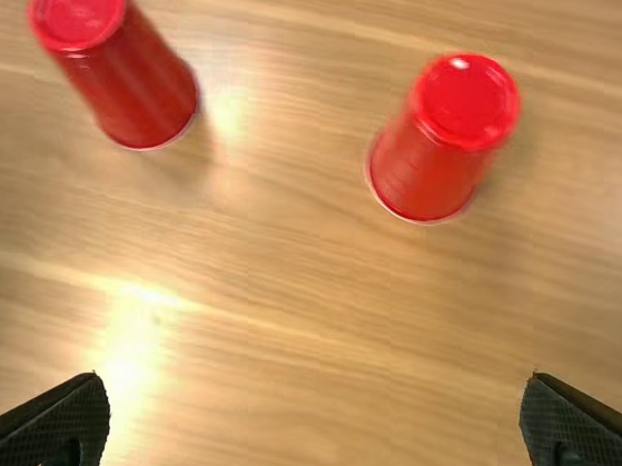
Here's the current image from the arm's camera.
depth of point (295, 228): 36 cm
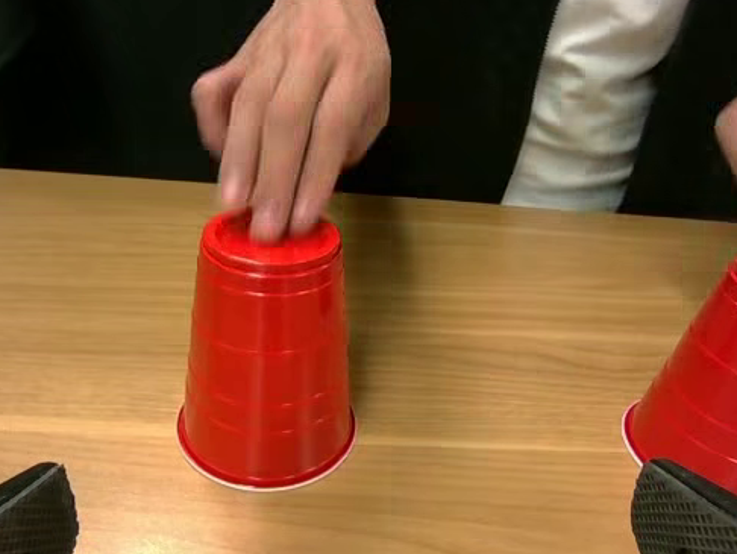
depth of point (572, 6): 58 cm
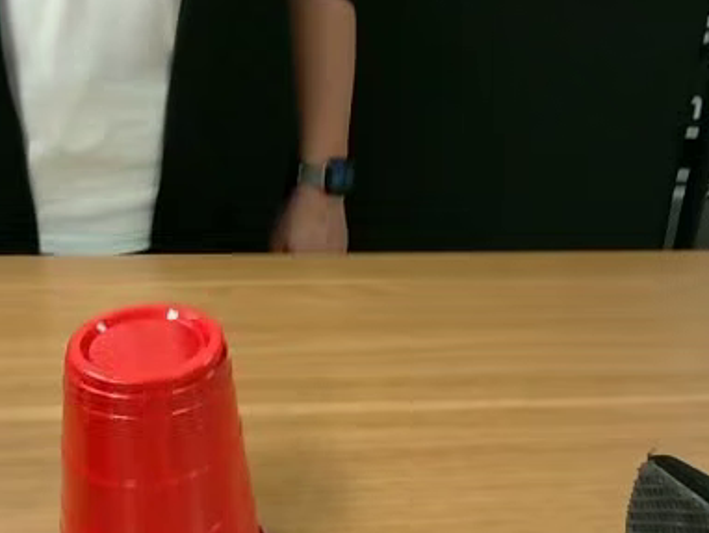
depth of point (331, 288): 59 cm
